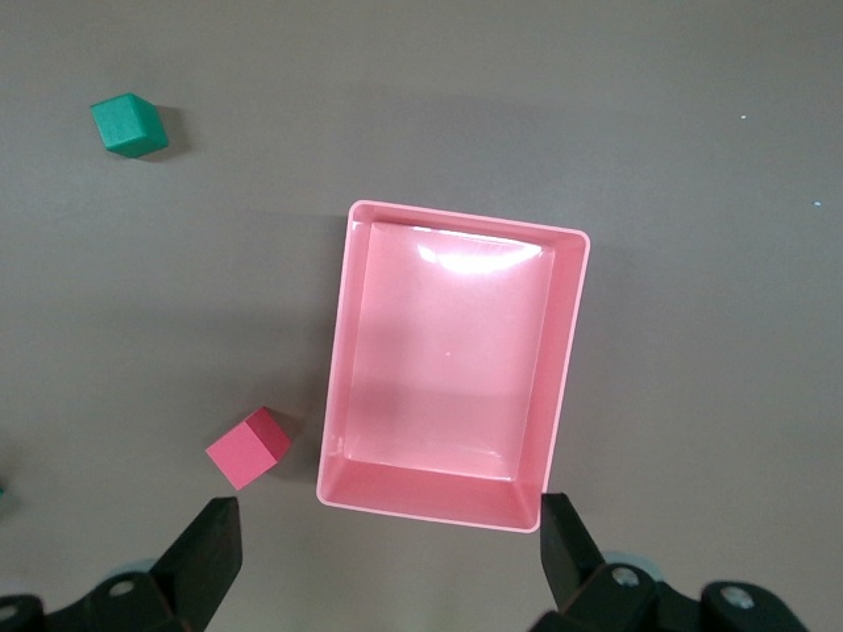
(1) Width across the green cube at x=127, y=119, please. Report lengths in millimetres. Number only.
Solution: 64
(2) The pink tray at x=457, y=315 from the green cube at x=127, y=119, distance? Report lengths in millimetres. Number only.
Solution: 421
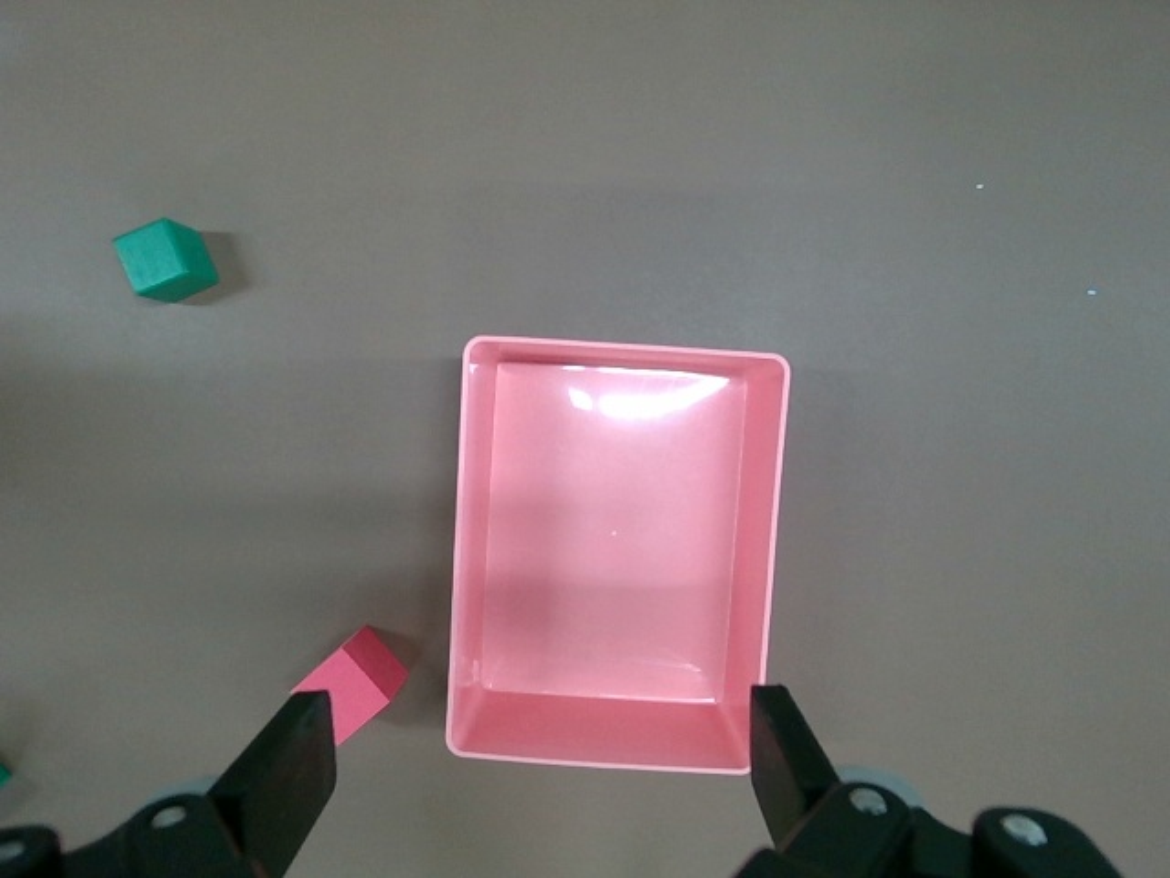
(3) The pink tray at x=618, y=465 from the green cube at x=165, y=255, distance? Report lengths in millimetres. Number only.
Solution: 409
